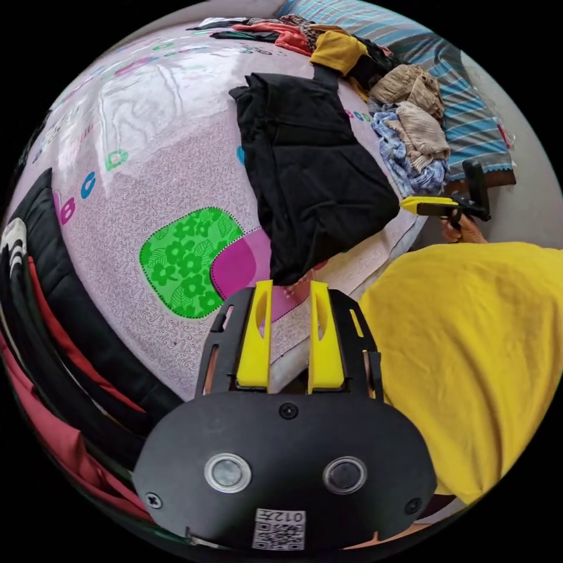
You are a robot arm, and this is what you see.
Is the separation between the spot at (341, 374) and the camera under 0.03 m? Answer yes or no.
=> No
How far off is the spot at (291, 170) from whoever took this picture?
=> 0.173 m
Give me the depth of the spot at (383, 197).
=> 0.214 m
